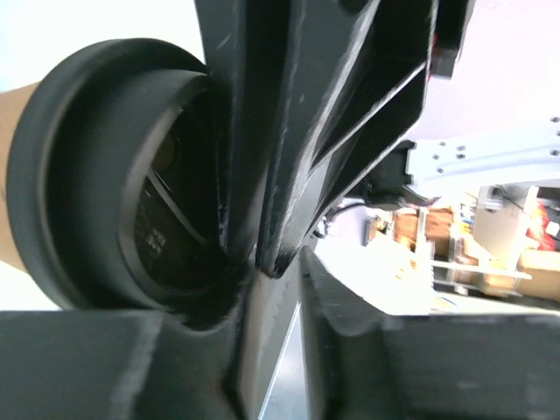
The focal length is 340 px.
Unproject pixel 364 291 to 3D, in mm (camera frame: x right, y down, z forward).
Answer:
(231, 224, 968)

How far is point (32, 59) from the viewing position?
0.148 metres

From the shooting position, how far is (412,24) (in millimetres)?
95

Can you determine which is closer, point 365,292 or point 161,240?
point 161,240

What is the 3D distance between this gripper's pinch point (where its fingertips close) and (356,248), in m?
0.715

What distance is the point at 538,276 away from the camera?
382.6 centimetres

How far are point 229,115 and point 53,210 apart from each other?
0.162 feet

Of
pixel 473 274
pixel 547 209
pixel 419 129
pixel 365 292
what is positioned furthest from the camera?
pixel 473 274

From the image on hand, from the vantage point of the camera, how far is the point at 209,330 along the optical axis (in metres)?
0.066

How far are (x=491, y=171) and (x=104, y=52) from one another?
39.1cm

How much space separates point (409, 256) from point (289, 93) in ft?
3.969

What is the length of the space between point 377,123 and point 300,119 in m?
0.052

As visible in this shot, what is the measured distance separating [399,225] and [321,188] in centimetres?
461.8

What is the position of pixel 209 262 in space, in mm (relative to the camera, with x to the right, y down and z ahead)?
(-24, 16, 112)

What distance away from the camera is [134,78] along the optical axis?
89 mm

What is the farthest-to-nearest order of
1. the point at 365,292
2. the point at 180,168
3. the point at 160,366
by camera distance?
the point at 365,292 → the point at 180,168 → the point at 160,366

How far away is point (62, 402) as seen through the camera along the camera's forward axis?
3.0 centimetres

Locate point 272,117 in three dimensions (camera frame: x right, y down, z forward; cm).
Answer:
(-0.3, -2.8, 10.2)

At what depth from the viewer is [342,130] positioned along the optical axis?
0.335ft

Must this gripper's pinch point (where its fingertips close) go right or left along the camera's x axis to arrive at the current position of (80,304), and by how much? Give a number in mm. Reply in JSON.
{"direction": "left", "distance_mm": 47}

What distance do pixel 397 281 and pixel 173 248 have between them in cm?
110.6

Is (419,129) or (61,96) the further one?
(419,129)

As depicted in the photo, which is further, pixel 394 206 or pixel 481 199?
pixel 481 199

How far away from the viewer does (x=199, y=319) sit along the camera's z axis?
0.072 metres

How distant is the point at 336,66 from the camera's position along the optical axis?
0.250ft

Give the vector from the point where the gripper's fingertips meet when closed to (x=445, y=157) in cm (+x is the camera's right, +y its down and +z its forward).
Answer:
(19.6, -8.3, 25.6)

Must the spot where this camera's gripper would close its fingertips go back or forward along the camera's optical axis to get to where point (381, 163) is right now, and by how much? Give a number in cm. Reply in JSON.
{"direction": "forward", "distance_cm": 31.5}
